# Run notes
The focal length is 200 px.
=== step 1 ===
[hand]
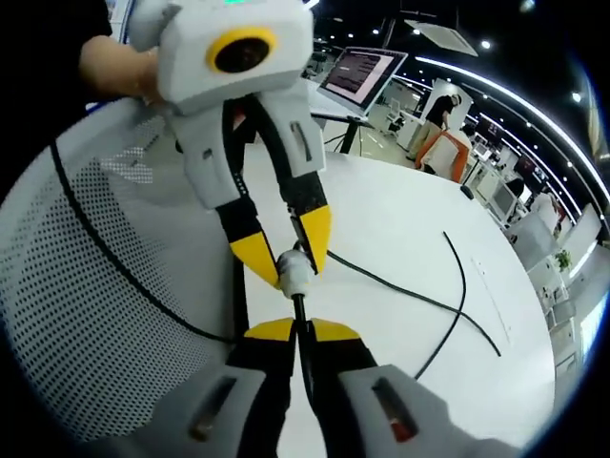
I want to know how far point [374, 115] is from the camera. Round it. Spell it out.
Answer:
Four hundred twenty-six centimetres.
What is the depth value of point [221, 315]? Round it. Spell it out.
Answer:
Twenty-two centimetres.
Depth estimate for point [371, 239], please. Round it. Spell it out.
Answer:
Thirty-seven centimetres.
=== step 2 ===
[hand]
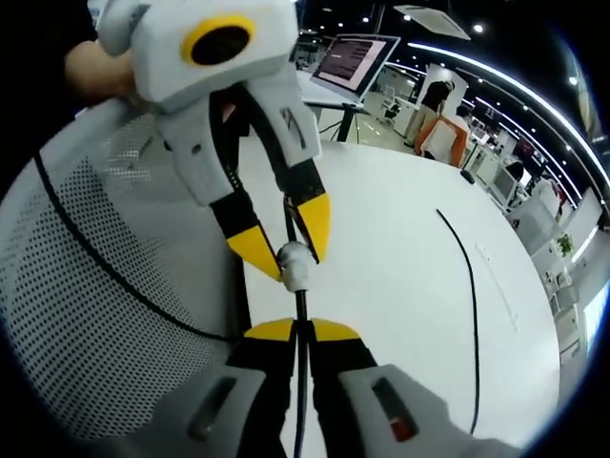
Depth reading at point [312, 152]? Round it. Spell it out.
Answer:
Eleven centimetres.
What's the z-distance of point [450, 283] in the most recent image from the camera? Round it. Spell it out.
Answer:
Thirty centimetres.
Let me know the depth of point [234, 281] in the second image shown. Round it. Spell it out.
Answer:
Twenty-five centimetres.
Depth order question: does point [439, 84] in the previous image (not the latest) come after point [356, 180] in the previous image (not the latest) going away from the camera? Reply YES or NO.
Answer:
YES.
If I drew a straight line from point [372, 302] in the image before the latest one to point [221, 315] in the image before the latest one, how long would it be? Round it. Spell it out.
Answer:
Twenty-one centimetres.
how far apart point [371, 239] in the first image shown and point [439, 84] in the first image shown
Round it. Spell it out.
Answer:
Six hundred eight centimetres.
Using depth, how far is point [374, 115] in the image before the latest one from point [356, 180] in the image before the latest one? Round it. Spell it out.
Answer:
Four hundred ninety-two centimetres.
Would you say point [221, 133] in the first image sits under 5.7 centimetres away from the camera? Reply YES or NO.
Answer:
NO.
